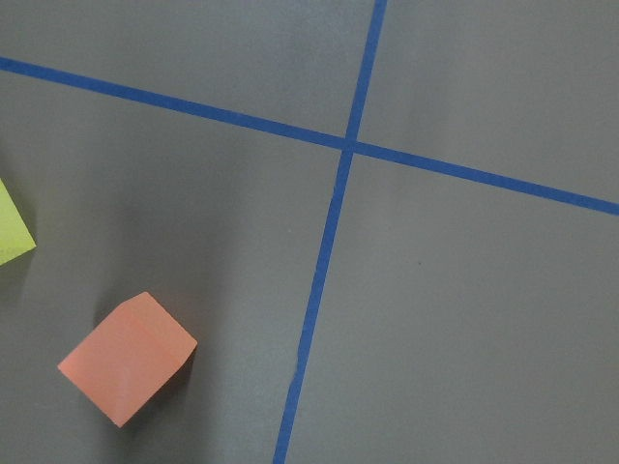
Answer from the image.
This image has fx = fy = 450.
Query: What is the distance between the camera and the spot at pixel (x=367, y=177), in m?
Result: 0.391 m
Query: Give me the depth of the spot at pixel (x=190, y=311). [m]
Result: 0.374 m
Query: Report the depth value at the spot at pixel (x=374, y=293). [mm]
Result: 389 mm
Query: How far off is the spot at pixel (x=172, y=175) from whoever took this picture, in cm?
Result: 37.6 cm
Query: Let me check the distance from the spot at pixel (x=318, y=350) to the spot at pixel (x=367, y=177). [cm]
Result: 15.6 cm
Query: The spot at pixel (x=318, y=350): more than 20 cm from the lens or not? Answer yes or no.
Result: yes
